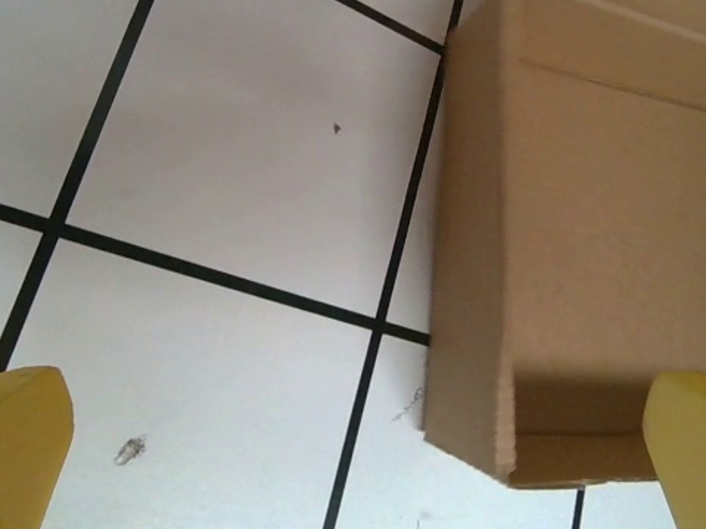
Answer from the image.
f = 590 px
Operator: How far are the fingers' ends from the box at <633, 193> (millimeters)?
Robot: 184 mm
